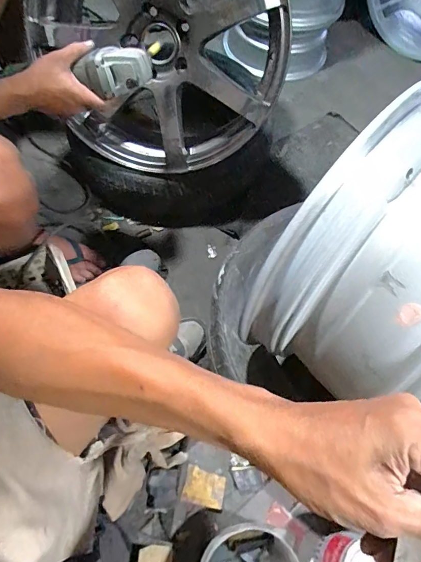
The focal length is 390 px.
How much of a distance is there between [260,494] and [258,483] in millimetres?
16

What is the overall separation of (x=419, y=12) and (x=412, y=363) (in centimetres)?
143.3

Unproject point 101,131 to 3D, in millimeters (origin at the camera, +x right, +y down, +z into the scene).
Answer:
(-235, -323, 815)

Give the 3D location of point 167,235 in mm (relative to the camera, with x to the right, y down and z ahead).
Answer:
(-105, -114, 954)

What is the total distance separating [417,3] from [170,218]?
3.844 feet

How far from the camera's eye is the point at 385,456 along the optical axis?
225 millimetres

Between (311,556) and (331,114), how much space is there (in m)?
1.071

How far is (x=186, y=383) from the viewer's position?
0.866 ft

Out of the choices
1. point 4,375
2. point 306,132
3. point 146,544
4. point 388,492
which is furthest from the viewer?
point 306,132

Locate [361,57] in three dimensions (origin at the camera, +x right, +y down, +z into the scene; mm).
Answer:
(541, -798, 1333)

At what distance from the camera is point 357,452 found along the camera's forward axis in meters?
0.227

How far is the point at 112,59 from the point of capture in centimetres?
54.2

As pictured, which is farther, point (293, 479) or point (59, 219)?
point (59, 219)

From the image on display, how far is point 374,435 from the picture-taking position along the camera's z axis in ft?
0.746

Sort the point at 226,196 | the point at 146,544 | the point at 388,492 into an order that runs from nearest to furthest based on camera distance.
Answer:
the point at 388,492 → the point at 146,544 → the point at 226,196

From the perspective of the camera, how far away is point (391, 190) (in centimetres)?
39.5

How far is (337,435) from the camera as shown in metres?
0.233

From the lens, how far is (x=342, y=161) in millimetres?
390

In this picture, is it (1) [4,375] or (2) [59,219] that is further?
(2) [59,219]

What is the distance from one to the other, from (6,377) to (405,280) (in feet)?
1.171

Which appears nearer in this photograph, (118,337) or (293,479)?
(293,479)

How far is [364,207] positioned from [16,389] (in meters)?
0.346

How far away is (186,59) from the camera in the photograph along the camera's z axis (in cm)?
73.4
